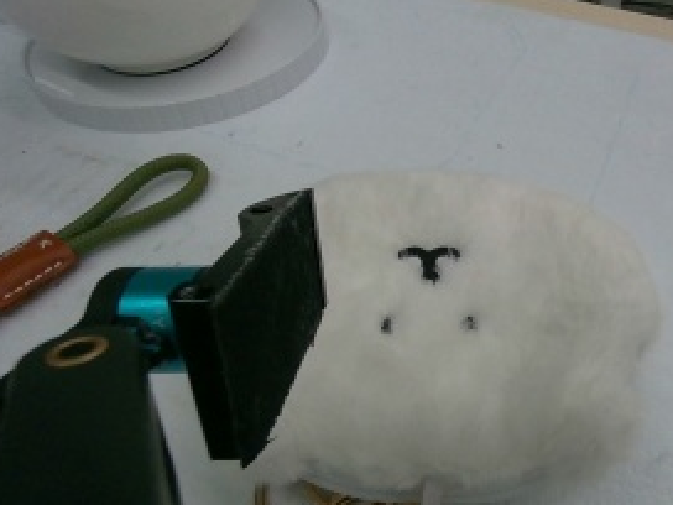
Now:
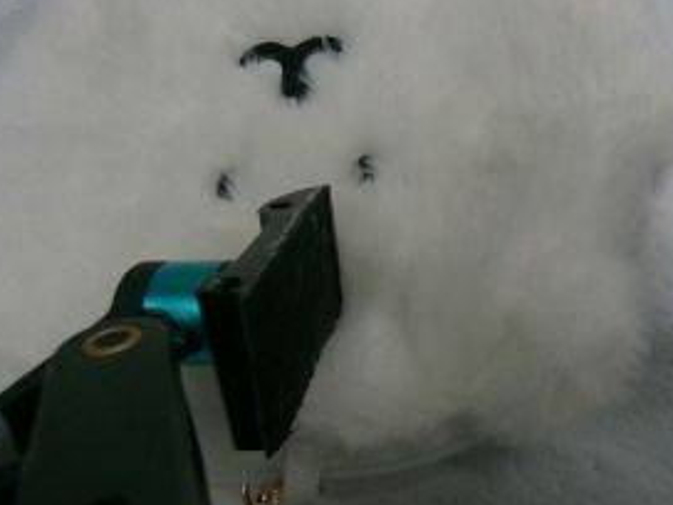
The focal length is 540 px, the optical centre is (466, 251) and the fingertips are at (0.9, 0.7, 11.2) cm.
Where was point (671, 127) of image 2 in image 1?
[651, 325]
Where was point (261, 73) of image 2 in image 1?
[411, 263]
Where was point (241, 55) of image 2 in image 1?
[399, 253]
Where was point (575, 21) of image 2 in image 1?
[598, 256]
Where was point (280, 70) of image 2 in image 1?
[421, 263]
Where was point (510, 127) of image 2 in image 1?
[560, 308]
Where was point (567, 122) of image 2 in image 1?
[596, 310]
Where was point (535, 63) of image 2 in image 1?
[574, 274]
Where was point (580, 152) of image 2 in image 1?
[606, 327]
